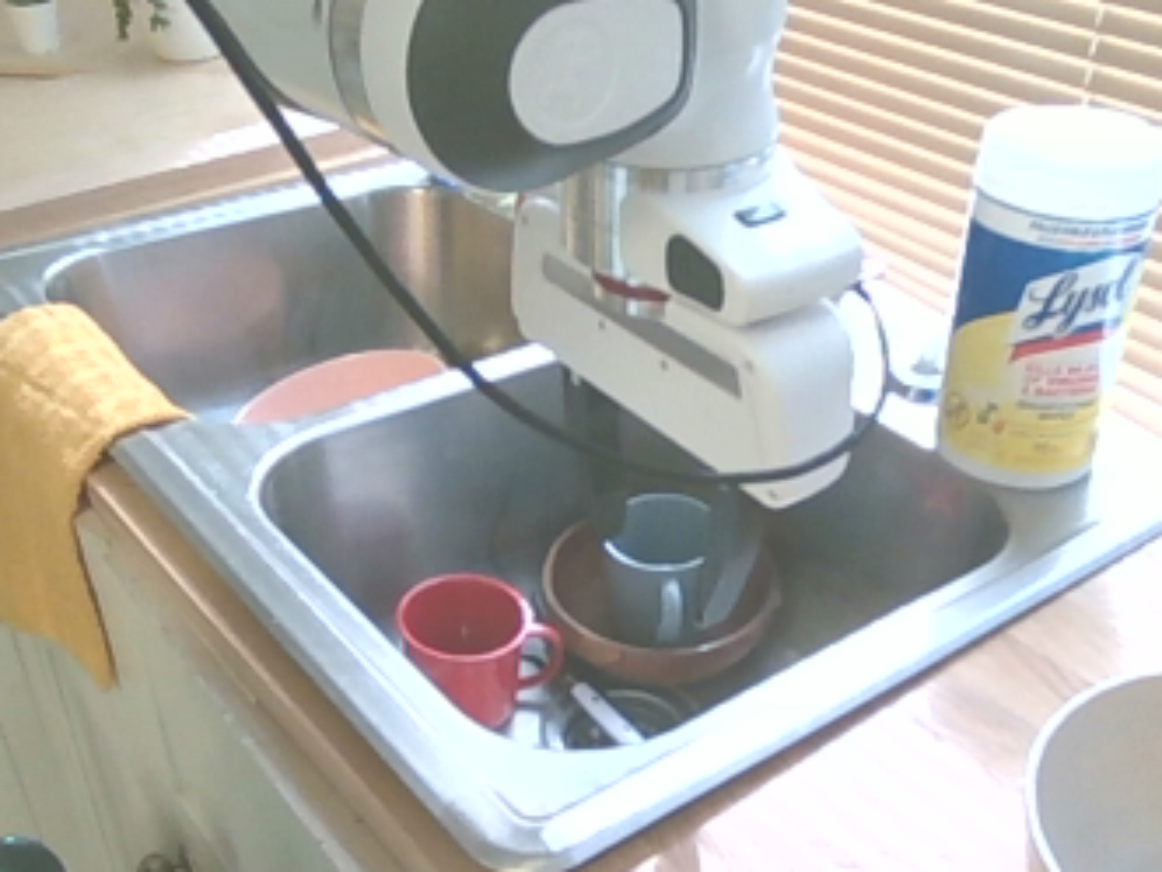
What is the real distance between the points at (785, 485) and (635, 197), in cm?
12.3
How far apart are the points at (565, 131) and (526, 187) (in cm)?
2.5
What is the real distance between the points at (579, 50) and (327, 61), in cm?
8.9
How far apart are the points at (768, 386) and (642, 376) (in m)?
0.093
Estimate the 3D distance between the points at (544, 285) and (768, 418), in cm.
16.3
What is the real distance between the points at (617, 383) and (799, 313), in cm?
11.6
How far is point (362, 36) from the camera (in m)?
0.433
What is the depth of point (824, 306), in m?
0.522
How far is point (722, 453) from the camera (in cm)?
56.0
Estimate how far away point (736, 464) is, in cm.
55.5
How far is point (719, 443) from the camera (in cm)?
56.0
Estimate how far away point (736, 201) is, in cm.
51.5
